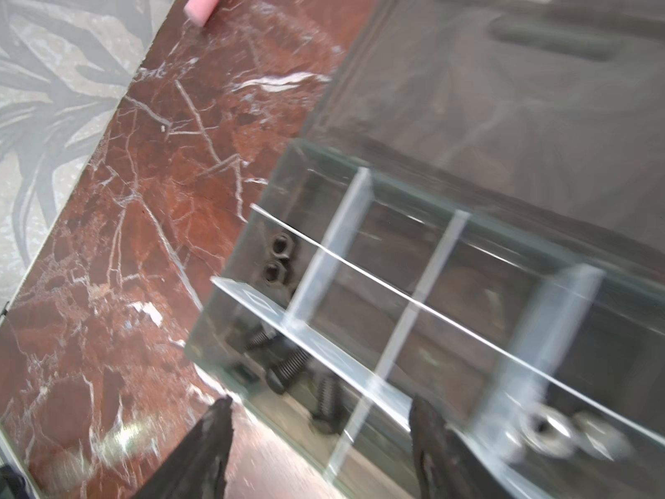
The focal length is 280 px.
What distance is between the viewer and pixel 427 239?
9.58 inches

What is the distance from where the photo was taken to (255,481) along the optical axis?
0.247 metres

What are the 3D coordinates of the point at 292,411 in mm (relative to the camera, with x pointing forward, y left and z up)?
(230, 34, -125)

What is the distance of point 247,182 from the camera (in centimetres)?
30.2

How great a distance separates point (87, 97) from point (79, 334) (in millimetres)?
330

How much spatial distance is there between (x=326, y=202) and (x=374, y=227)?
0.169 feet

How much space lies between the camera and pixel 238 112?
1.052 ft

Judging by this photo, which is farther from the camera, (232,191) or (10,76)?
(10,76)

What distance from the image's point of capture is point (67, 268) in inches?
13.82

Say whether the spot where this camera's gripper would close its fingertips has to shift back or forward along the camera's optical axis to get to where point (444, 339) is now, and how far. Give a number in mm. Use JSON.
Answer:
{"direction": "forward", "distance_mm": 134}

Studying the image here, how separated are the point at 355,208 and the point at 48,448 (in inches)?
17.34

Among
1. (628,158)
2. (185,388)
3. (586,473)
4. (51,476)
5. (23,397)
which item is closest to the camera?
(586,473)

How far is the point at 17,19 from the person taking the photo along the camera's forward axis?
321mm

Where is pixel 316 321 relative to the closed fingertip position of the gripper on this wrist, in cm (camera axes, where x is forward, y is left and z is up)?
(16.0, 0.9, -1.0)

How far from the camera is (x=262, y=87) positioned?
0.318 m

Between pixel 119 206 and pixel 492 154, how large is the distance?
0.418 metres

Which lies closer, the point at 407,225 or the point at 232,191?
the point at 407,225

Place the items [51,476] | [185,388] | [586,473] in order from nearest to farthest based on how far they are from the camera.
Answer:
[586,473] → [185,388] → [51,476]

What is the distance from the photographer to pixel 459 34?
268mm

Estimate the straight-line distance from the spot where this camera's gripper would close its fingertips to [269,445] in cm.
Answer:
20.0

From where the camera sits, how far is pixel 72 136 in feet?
1.351

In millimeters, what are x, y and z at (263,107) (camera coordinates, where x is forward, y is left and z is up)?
(313, 79, 148)

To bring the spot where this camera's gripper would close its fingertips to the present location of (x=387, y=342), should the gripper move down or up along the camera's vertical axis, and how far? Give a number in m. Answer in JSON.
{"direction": "down", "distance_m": 0.022}

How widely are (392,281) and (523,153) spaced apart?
0.143 meters

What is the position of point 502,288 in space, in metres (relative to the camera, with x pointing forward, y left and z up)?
(0.224, -0.130, -0.028)

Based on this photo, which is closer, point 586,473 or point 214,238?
point 586,473

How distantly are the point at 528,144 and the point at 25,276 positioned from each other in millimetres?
613
